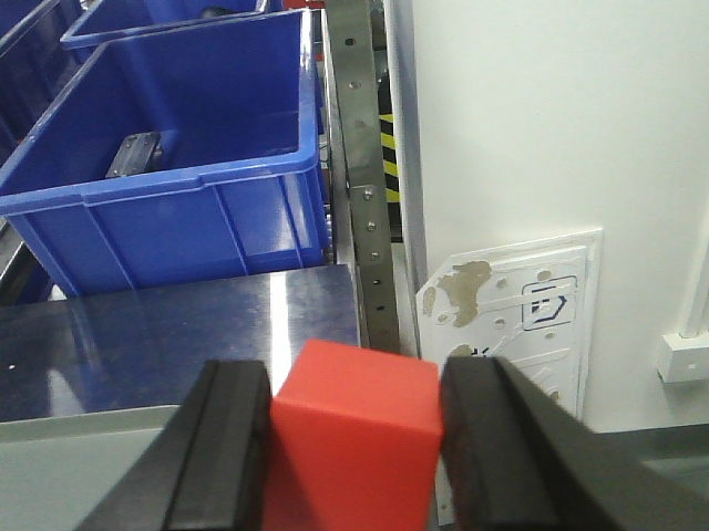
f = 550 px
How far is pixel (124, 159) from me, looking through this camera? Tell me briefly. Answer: About 0.842 meters.
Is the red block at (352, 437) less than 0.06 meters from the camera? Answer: nope
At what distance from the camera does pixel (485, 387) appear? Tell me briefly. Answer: It's about 0.095 meters away.
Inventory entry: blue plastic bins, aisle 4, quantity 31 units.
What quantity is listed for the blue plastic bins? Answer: The listed quantity is 31 units.
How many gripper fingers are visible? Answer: Two fingers
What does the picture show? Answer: A gripper with dark fingers holds a red object in front of blue plastic bins, a metal post and a white panel with a worn sticker.
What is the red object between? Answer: The red object is between the two dark gripper fingers.
